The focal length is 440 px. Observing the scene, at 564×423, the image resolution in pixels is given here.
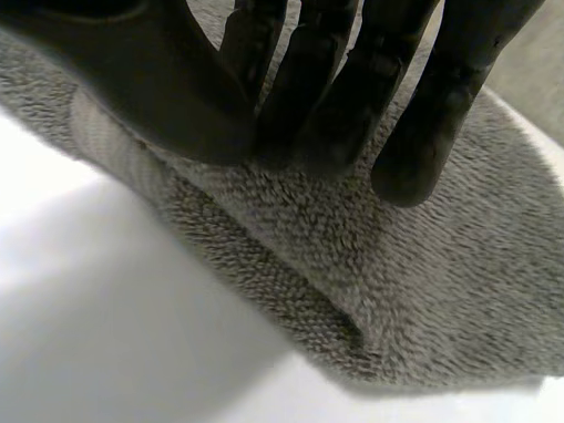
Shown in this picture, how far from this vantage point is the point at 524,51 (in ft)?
1.921

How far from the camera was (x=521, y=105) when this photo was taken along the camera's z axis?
1.983 feet

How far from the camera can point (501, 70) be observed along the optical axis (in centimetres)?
60.9

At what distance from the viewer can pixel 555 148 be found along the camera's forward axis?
1.881 feet

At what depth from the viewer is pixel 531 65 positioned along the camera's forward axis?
1.920 ft

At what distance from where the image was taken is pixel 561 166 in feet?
1.764
